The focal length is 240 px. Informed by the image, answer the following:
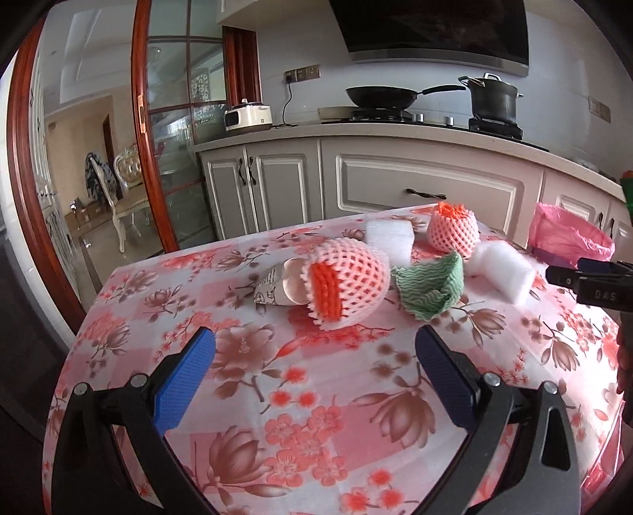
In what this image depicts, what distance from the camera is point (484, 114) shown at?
1.969ft

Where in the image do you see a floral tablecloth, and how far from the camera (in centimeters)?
(316, 396), 18.4 centimeters

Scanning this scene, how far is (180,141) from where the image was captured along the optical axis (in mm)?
1205

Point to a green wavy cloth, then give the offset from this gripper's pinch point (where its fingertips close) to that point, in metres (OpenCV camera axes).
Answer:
(431, 285), offset (0.129, -0.007, 0.119)

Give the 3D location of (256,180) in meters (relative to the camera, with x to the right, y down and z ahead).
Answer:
(-0.264, -0.360, 1.036)

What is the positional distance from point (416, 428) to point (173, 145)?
5.282 ft

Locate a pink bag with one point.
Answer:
(565, 237)

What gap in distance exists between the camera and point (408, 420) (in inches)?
6.08

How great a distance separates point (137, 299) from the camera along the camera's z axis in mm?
310

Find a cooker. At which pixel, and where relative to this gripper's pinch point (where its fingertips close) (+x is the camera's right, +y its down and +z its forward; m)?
[249,115], offset (-0.370, -0.846, 1.027)

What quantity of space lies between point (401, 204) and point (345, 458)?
2.437ft

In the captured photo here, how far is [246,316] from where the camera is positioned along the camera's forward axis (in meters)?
0.275

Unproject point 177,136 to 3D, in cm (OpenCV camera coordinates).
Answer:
(-83.6, -75.0, 117.1)

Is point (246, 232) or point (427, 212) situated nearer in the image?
point (427, 212)

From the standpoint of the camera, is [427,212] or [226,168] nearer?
[427,212]

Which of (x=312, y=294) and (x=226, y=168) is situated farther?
(x=226, y=168)

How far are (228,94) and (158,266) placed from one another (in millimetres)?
1508

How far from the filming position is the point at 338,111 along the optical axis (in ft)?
3.132

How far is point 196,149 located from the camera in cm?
113.4

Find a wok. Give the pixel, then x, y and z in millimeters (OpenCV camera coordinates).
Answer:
[379, 97], at (247, -627, 762)

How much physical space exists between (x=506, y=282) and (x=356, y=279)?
22.2 cm

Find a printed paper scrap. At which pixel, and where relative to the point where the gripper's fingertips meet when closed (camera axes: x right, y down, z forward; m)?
(273,291), offset (-0.043, -0.003, 0.118)

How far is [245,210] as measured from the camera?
1.172 meters
